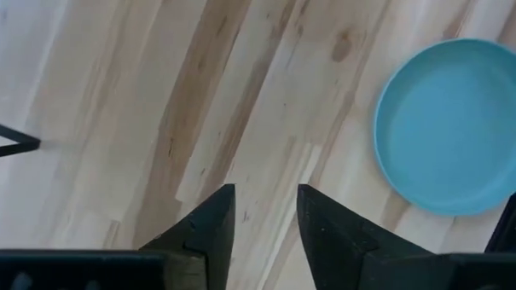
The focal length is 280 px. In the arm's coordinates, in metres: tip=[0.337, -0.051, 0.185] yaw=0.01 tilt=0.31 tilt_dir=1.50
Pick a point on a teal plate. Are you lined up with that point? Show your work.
Teal plate: pixel (444, 118)
Where the gripper would land: (250, 160)
Gap right in the image ~ 0.220 m
Gap up in the image ~ 0.045 m
Image right, in the arm's axes = (cos(yaw), sin(yaw)) = (cos(0.01), sin(0.01)) = (1.000, 0.010)
Image up, in the arm's axes = (-sin(yaw), cos(yaw)) = (-0.010, 1.000)
Move = gap right * image right + gap up * image up = 0.220 * (1.000, 0.010) + 0.045 * (-0.010, 1.000) = (0.220, 0.047) m
Goal = tip + move = (0.337, -0.051) + (0.220, 0.047) = (0.557, -0.004) m
Length of the move = sqrt(0.220**2 + 0.047**2) = 0.225 m
Lined up (within 0.02 m)? 0.225 >= 0.02, so no
